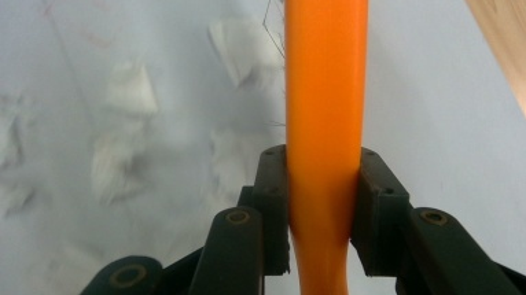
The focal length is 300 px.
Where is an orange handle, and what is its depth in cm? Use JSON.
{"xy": [326, 13], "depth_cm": 7.6}
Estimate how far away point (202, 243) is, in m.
0.178
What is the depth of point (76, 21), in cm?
18.5
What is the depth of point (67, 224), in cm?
16.6
